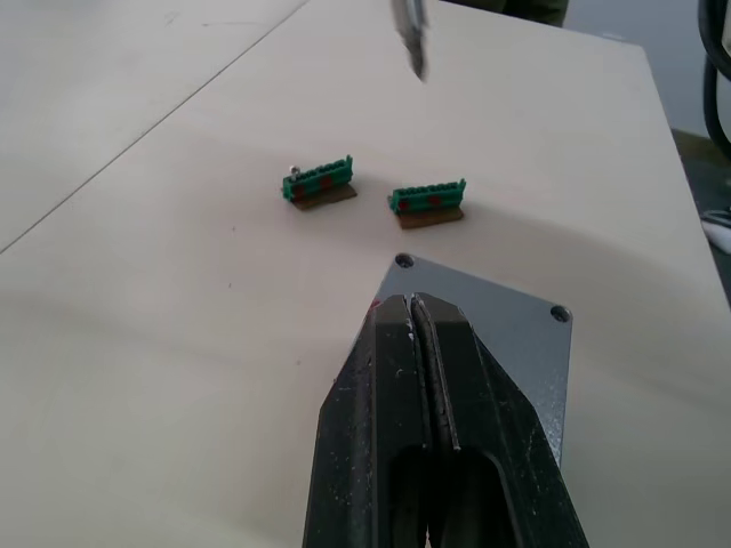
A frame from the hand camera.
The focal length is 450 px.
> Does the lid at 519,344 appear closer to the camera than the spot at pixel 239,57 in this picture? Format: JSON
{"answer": true}
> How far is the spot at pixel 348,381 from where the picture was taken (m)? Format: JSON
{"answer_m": 0.067}
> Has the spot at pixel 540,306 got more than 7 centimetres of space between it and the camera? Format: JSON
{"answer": true}
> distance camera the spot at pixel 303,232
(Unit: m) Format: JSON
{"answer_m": 0.249}
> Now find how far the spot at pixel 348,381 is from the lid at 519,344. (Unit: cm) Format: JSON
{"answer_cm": 9.3}
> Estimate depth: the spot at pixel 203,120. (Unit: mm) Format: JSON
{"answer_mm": 308}
